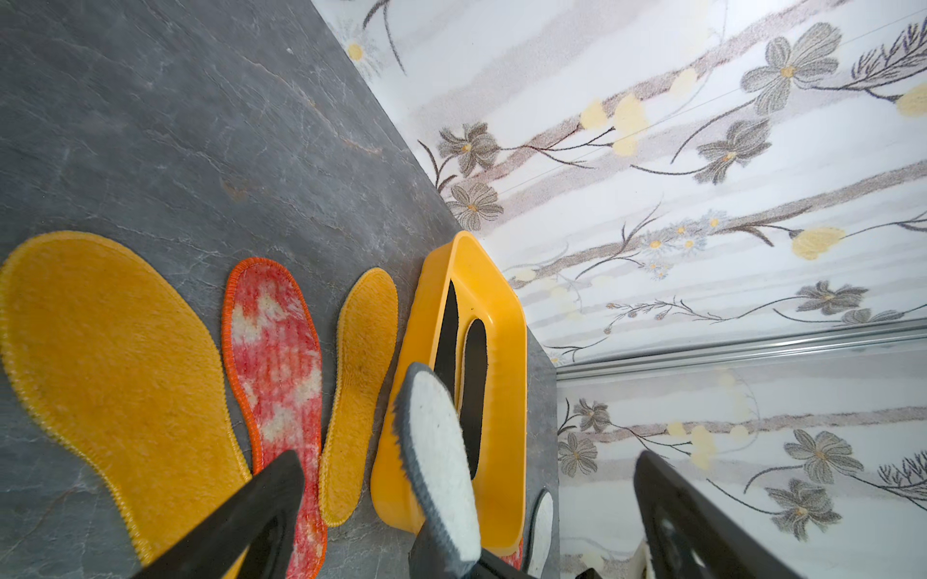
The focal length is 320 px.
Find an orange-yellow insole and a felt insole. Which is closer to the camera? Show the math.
Orange-yellow insole: pixel (368, 318), depth ~ 35.2 cm
Felt insole: pixel (272, 352), depth ~ 25.8 cm
Depths: 25.8 < 35.2
Answer: felt insole
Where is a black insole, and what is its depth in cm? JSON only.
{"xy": [474, 346], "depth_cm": 52.9}
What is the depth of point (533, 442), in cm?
68.4
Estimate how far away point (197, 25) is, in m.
0.27
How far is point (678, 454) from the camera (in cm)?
76.0
